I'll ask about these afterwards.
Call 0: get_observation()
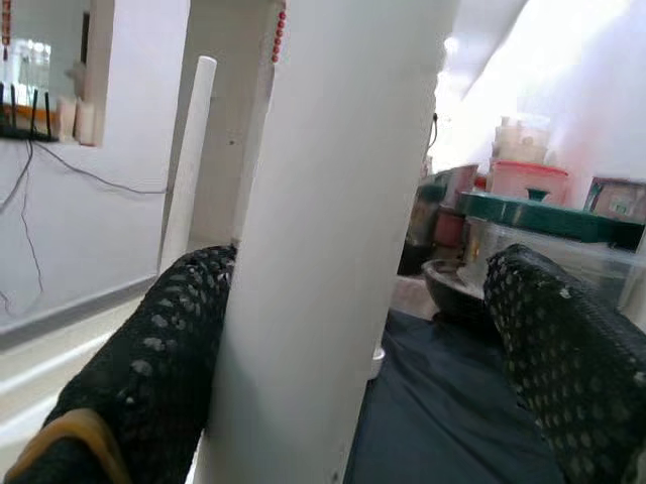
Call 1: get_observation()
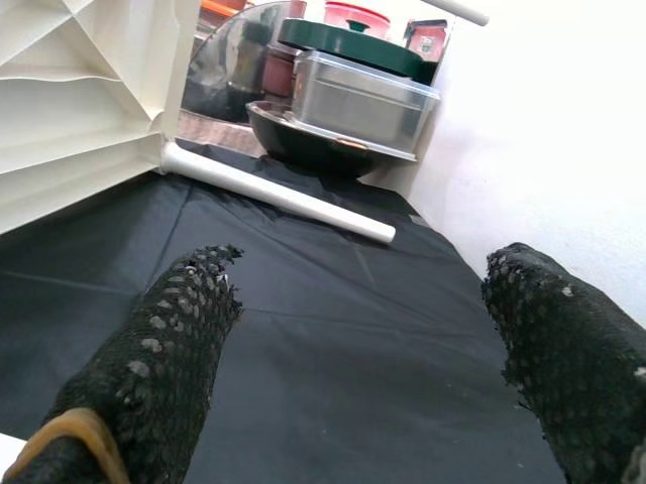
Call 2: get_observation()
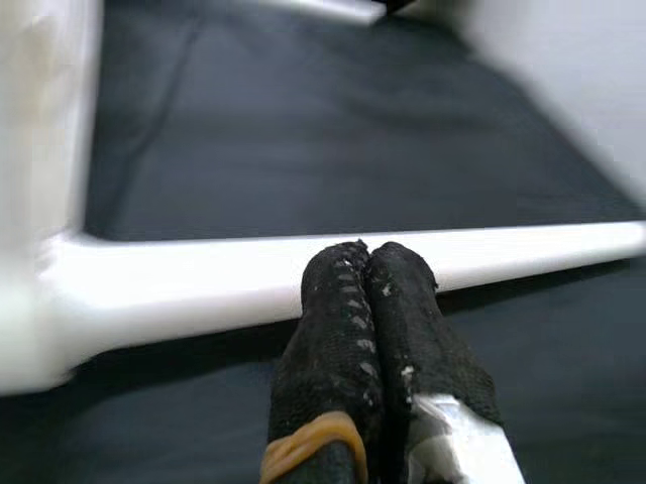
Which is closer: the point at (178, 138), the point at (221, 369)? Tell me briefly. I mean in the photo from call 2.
The point at (221, 369) is the nearer one.
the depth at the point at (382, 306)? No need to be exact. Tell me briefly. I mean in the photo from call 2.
Approximately 7 cm.
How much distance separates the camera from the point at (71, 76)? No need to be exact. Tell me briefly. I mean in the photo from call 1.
29 cm or so.
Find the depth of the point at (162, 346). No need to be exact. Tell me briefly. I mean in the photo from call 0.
Maybe 6 cm.
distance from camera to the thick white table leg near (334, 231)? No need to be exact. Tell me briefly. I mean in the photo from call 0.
I'd estimate 6 cm.
